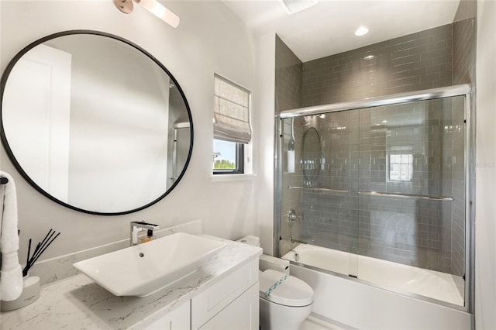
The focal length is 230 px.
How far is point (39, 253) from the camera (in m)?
0.963
